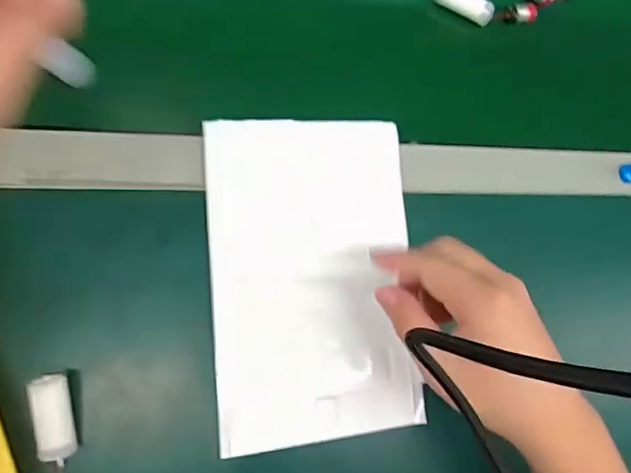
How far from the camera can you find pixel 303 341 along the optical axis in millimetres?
394

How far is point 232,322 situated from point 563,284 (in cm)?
33.2

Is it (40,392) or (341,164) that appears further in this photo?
(341,164)

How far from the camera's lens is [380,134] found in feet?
1.396

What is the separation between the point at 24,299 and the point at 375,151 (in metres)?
0.275

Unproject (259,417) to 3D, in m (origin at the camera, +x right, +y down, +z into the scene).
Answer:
(-0.036, 0.125, 0.382)

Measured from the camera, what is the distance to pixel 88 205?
0.428 meters

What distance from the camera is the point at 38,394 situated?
34.1cm

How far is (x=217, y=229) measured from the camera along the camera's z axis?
396 millimetres

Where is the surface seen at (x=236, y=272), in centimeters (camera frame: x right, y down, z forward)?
(-5.5, 2.5, 39.4)

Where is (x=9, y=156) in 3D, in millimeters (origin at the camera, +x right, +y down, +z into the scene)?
(-201, -54, 377)

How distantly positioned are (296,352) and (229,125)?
0.176 metres

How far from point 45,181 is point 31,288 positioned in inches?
3.03

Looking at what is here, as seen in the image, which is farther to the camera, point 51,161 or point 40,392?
point 51,161

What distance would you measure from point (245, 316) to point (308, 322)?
4.5 cm

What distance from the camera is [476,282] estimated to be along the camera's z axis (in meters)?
0.301

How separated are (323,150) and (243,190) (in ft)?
0.226

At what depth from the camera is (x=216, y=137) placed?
0.401 m

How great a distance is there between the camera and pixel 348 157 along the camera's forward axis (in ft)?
1.364

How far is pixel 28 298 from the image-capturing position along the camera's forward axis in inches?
15.78

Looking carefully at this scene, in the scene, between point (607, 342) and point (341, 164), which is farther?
point (607, 342)

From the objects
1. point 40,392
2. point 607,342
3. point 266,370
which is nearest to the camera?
point 40,392

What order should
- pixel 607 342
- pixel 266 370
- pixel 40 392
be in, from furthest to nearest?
pixel 607 342 > pixel 266 370 > pixel 40 392
